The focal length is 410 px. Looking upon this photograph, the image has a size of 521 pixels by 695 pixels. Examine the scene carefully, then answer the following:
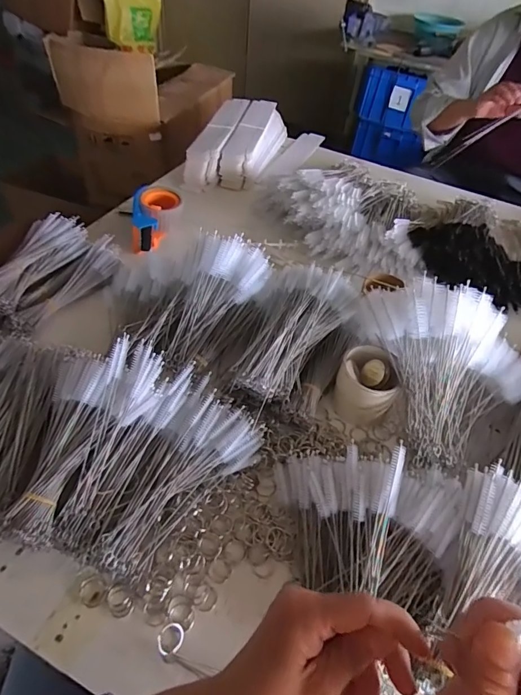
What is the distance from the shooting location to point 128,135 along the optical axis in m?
1.07

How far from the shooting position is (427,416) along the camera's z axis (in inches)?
19.55

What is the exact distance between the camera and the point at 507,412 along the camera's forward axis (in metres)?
0.58

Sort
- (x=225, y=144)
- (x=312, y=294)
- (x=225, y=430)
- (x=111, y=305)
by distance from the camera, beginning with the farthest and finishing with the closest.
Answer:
1. (x=225, y=144)
2. (x=111, y=305)
3. (x=312, y=294)
4. (x=225, y=430)

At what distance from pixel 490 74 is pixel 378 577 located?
1.28 metres

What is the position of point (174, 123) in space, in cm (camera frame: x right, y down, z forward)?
(-23.3, -60.9, 111.4)

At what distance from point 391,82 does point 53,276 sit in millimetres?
2128

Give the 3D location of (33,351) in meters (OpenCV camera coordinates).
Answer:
(-0.294, 0.005, 0.531)

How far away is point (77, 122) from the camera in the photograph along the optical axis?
3.533ft

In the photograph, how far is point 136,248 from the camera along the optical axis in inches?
29.98

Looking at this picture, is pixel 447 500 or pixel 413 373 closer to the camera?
pixel 447 500

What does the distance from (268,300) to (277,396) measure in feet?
0.48

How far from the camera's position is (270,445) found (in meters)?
0.52

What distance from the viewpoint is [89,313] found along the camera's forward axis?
2.139ft

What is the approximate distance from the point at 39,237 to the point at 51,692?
23.26 inches

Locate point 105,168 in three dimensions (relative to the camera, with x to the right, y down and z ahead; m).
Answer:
(-0.432, -0.500, 1.145)

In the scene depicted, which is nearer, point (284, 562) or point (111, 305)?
point (284, 562)

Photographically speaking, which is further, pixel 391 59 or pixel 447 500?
pixel 391 59

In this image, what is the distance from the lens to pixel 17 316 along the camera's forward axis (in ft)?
1.95

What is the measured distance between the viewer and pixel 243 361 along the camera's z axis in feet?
1.72

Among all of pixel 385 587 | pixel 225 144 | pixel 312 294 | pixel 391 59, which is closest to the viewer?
pixel 385 587

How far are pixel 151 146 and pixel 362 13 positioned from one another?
1576mm

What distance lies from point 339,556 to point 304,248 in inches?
22.11
